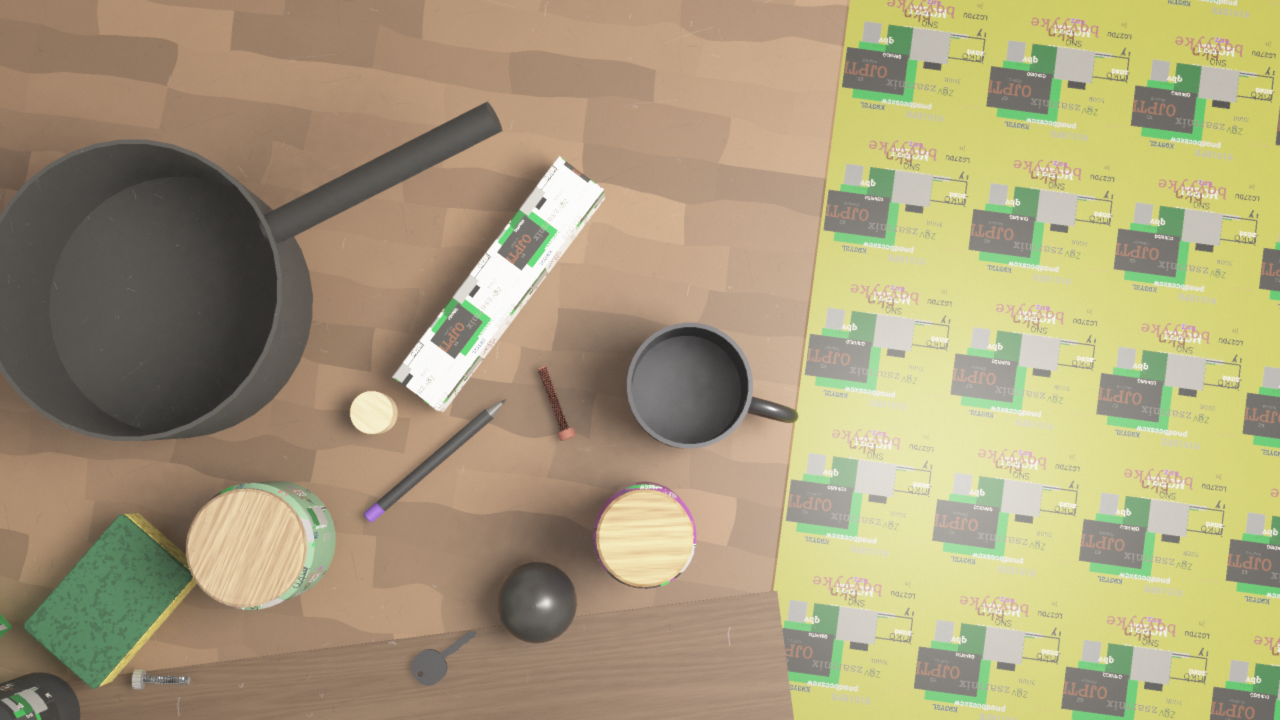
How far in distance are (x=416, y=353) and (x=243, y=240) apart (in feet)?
0.531

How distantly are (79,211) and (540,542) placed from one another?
0.408 metres

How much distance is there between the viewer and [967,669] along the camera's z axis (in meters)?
2.091

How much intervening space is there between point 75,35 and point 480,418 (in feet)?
1.352

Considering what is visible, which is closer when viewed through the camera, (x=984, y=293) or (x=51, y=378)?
(x=51, y=378)

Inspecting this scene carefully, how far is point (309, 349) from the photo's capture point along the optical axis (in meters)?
1.176

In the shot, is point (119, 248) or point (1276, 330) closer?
point (119, 248)

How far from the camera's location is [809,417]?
2110 millimetres

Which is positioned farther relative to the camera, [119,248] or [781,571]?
[781,571]

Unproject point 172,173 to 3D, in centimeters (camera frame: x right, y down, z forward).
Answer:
(-33.8, -13.5, 116.7)

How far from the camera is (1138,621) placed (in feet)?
6.872

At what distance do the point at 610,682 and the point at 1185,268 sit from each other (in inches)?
49.61

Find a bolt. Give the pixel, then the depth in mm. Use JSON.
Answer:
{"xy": [556, 406], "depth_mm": 1165}

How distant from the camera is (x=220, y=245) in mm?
1176

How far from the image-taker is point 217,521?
106.8 centimetres

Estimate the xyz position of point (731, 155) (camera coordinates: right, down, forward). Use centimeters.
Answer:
(6.7, -15.0, 118.3)

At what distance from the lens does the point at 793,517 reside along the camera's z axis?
2.103 meters

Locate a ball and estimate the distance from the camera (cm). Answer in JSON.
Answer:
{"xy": [536, 602], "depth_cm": 110.8}

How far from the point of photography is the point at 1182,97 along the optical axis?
6.998ft
